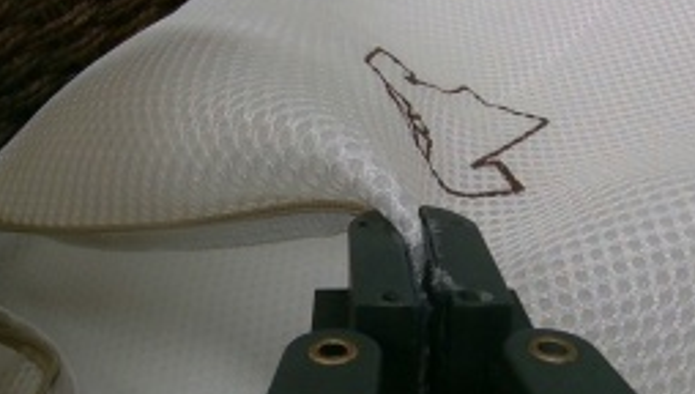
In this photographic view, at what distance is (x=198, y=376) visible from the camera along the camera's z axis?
161mm

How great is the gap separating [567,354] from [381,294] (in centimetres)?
2.6

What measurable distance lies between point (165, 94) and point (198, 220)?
0.030 meters

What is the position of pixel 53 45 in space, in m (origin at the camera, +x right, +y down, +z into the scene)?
(-0.115, -0.059, 0.241)

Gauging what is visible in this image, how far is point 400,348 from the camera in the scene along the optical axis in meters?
0.080

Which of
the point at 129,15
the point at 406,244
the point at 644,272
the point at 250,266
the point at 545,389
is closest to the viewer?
the point at 545,389

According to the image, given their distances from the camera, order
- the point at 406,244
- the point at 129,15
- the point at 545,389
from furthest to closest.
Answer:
the point at 129,15 → the point at 406,244 → the point at 545,389

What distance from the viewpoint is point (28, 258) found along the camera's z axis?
0.175 metres

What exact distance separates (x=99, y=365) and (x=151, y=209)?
5.7 cm

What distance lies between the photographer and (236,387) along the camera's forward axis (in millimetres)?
158

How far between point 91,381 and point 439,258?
0.402 ft

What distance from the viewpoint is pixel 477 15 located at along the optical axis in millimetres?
270

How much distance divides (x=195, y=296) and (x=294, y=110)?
6.6 centimetres

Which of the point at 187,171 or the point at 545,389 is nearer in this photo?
the point at 545,389

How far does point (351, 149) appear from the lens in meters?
0.118

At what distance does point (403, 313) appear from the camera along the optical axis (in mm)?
80

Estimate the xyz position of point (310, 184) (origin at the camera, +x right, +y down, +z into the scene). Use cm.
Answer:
(-0.7, -0.2, 12.3)

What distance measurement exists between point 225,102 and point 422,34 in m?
0.154

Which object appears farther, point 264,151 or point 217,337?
point 217,337

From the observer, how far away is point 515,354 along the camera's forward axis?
0.235 ft

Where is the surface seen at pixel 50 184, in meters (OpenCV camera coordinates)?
(-0.074, -0.003, 0.151)

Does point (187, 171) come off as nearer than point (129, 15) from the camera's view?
Yes

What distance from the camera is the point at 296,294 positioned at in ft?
0.522
